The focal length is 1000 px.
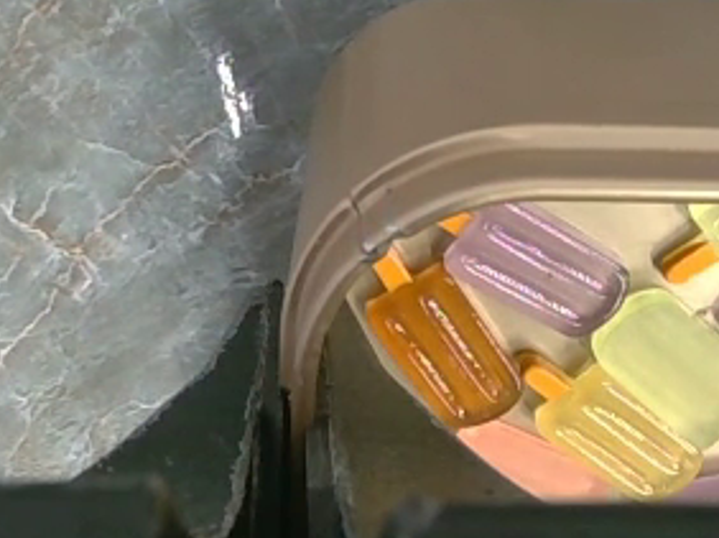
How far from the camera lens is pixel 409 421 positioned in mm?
96

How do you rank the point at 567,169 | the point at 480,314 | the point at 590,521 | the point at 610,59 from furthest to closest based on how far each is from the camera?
the point at 480,314, the point at 610,59, the point at 567,169, the point at 590,521

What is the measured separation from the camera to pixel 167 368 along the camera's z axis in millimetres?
192

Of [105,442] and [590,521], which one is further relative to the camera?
[105,442]

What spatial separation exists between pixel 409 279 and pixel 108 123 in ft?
0.200

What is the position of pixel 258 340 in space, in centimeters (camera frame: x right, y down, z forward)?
(-1.2, 0.8, 12.2)

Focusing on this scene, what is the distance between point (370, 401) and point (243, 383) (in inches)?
0.55

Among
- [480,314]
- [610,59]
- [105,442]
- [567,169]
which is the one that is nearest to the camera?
[567,169]

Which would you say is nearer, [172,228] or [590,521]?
[590,521]

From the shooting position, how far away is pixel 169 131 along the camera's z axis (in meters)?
0.177

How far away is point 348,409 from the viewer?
100 millimetres

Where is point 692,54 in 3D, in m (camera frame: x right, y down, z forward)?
(0.046, -0.030, 0.139)

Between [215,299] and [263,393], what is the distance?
8.5cm

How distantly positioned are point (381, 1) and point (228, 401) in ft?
0.302

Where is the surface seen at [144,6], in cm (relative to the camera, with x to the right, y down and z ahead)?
(-3.8, -4.6, 17.0)

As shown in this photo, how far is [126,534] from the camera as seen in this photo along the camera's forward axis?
3.6 cm

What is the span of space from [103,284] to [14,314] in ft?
0.062

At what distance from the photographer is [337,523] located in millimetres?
73

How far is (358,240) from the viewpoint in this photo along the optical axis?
0.368 ft

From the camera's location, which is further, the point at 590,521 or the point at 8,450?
the point at 8,450

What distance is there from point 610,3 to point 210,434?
0.346ft

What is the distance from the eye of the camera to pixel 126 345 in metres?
0.190

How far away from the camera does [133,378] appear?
0.631ft
